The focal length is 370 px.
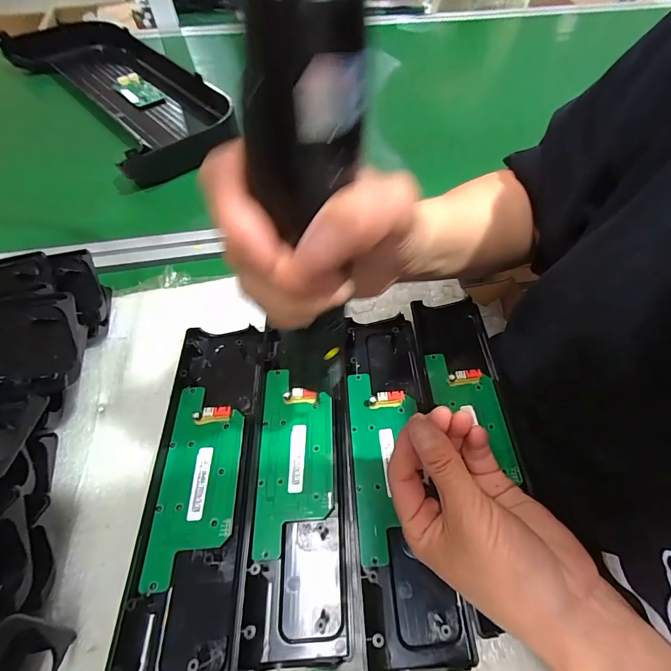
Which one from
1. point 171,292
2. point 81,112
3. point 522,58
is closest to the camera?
point 171,292

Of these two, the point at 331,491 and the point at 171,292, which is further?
the point at 171,292

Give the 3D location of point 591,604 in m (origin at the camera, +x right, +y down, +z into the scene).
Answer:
(0.117, 0.122, 0.161)

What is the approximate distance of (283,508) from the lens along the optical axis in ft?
0.865

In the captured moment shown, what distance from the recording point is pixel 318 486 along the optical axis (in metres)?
0.272

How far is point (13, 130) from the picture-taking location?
639 mm

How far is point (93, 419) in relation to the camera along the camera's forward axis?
0.320m

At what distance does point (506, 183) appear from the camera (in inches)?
10.80

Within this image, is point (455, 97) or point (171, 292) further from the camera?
point (455, 97)

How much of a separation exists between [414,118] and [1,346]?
39.31 inches

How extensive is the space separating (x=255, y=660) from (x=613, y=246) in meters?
0.306

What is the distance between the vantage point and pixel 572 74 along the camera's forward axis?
894mm

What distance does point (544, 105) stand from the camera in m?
0.951

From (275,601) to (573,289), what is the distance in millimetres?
265

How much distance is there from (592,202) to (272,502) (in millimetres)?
292

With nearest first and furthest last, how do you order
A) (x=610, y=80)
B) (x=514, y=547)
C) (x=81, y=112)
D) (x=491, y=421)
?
1. (x=514, y=547)
2. (x=610, y=80)
3. (x=491, y=421)
4. (x=81, y=112)

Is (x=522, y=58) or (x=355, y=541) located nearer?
(x=355, y=541)

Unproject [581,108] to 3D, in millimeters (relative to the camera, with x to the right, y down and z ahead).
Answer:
(169, -156, 234)

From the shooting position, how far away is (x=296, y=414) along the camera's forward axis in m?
0.301

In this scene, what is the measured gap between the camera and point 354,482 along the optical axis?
0.271 meters

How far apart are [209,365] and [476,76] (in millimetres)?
1011

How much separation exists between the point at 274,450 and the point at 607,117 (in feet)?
1.038

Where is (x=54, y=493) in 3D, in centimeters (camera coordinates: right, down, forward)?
(-20.6, 11.7, 29.2)
